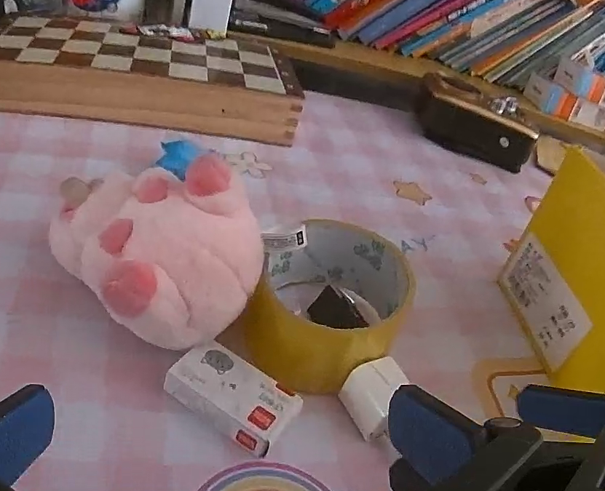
The camera's distance to the spot at <480, 371> comes out to 0.31 meters.
From the lens, the spot at <583, 308> is about 0.30 meters away.
Of the spot at <517, 284> and the spot at <171, 425>, the one with the larger depth is the spot at <517, 284>.
In this image, the depth of the spot at <205, 209> is roughly 0.23 meters.
Out of the spot at <142, 391> and the spot at <333, 172>, closest to the camera is the spot at <142, 391>.
